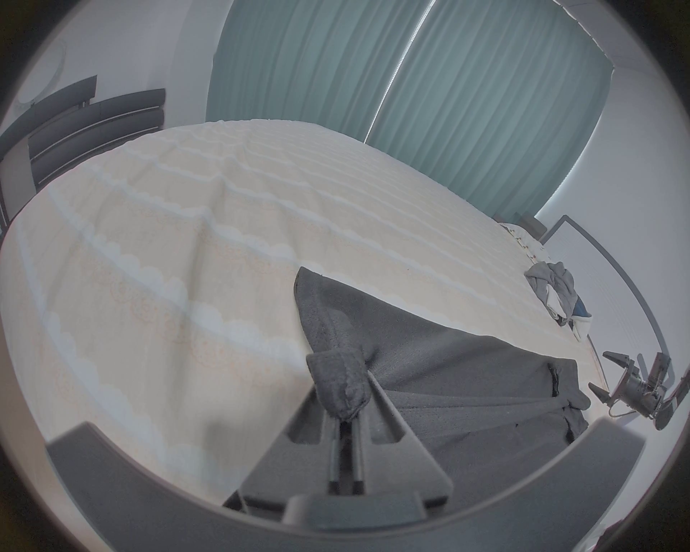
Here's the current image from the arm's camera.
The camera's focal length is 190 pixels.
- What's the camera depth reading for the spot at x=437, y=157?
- 48.3 inches
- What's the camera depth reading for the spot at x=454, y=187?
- 52.7 inches
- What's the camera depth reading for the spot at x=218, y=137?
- 11.8 inches
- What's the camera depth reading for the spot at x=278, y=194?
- 8.7 inches
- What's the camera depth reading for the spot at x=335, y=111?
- 45.7 inches
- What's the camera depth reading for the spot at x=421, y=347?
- 5.3 inches
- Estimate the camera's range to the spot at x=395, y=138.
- 47.8 inches
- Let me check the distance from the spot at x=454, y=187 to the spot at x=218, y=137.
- 65.0 inches
